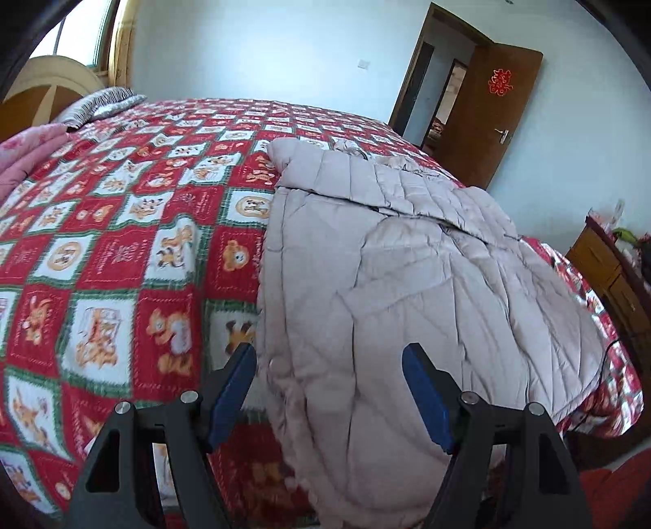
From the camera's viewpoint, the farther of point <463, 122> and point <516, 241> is point <463, 122>.
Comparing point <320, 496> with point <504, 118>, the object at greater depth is point <504, 118>.
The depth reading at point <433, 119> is three hundred thirty-one centimetres.
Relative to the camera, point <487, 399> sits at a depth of sixteen centimetres.
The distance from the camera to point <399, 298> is twenty centimetres.
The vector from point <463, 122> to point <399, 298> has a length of two hundred eighty-two centimetres.
